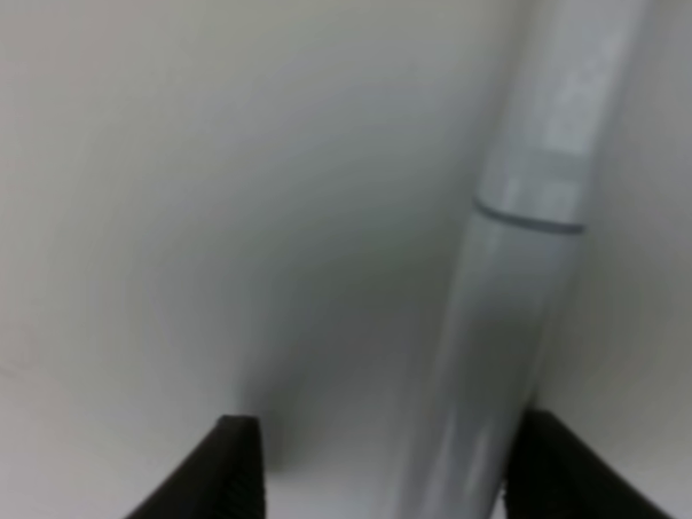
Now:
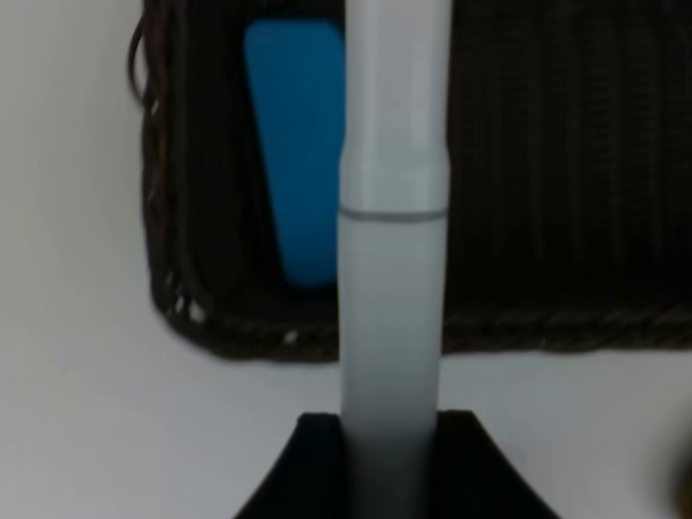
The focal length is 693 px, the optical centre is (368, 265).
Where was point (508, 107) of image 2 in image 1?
out of view
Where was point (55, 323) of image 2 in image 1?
out of view
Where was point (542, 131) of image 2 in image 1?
out of view
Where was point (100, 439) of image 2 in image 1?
out of view
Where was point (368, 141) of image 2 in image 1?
moved
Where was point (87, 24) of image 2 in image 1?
out of view
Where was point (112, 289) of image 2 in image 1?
out of view
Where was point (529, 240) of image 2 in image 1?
out of view
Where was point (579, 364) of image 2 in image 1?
out of view
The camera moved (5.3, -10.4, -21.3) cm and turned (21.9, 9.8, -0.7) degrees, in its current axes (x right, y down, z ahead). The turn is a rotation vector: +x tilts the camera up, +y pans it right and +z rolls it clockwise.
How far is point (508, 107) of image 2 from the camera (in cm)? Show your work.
Match in image 1: out of view, so can't triangulate
Depth ≈ 33.2 cm
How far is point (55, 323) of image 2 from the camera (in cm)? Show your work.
Match in image 1: out of view, so can't triangulate
Depth ≈ 30.5 cm
